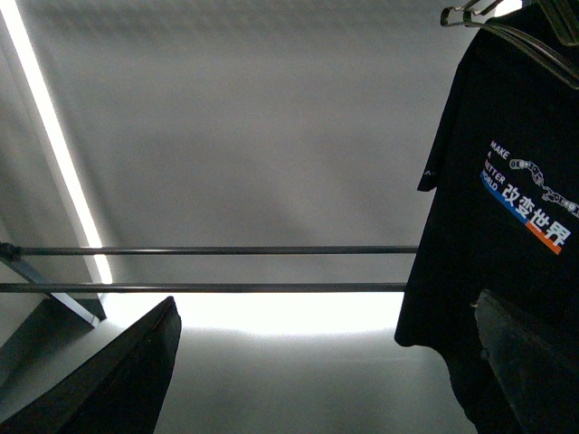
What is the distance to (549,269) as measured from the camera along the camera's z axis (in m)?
0.528

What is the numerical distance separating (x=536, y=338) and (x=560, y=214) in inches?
21.21

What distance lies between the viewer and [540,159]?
0.531 metres

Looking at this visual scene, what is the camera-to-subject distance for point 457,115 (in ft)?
2.158

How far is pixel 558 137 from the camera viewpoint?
0.497 meters

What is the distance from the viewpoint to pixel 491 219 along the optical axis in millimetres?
645

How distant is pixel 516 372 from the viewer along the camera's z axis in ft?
0.276

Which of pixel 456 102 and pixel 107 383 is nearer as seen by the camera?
pixel 107 383

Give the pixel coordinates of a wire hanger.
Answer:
(503, 33)

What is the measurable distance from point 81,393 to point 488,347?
95 mm

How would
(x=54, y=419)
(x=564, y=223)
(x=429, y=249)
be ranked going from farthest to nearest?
(x=429, y=249), (x=564, y=223), (x=54, y=419)

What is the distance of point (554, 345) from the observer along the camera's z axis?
7.4 centimetres

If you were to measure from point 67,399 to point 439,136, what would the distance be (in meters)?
0.734

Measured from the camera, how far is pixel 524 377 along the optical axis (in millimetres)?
82

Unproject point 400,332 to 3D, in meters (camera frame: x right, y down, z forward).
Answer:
(0.285, 0.286, 0.927)

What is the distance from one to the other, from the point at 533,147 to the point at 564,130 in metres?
0.059

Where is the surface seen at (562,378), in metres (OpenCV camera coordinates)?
(0.054, 0.031, 0.071)
